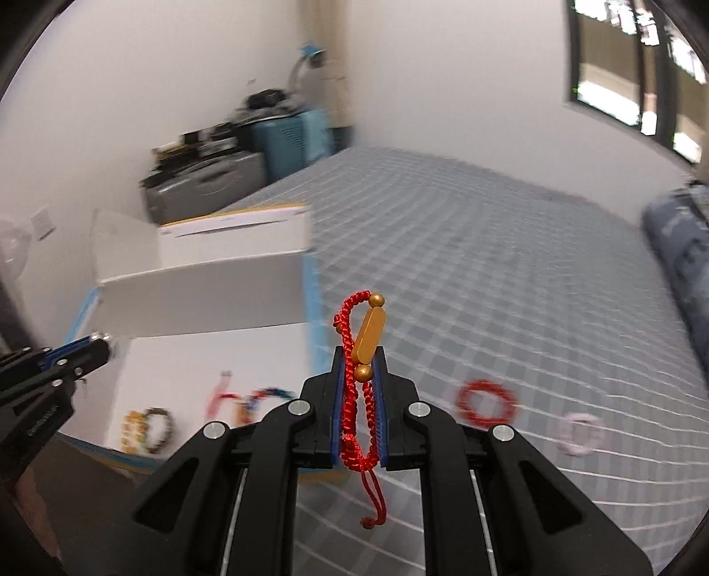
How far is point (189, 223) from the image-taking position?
49.0 cm

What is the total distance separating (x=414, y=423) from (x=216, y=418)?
29.2cm

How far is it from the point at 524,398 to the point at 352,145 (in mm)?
1340

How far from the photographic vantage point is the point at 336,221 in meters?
0.695

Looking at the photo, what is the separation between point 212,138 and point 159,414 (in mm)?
1002

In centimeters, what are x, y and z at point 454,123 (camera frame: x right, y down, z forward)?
(39.2, -69.5, 94.6)

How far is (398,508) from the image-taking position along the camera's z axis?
20.0 cm

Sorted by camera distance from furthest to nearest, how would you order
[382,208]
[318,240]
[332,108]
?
1. [332,108]
2. [382,208]
3. [318,240]

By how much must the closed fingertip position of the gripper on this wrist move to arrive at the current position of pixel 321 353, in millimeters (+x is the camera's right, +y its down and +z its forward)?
(-33, 16, 85)

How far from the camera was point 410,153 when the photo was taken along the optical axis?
1094 millimetres

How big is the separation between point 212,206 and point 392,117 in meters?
0.865

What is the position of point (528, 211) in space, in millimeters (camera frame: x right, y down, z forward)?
(560, -260, 768)

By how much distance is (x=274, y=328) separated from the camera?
378 millimetres

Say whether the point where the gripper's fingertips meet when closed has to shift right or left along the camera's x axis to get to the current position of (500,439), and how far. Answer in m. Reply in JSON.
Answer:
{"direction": "right", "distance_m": 0.036}

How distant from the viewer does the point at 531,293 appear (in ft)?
1.551

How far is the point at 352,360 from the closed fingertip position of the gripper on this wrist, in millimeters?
20

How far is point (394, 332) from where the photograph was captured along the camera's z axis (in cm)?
38.5

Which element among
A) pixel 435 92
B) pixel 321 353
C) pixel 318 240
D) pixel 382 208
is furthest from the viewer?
pixel 435 92

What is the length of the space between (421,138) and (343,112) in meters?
0.375

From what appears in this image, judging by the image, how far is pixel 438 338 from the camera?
1.249ft

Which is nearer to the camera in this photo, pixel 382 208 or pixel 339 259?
pixel 339 259

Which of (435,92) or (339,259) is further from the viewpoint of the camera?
(435,92)

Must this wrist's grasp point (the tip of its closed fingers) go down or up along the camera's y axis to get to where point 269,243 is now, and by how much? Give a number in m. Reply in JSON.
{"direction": "up", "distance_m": 0.128}

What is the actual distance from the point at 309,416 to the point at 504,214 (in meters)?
0.871

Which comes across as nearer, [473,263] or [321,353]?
[321,353]

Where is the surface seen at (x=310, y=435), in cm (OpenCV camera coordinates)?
(-1.4, 4.1, 6.8)

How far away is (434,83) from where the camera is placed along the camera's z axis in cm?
88.3
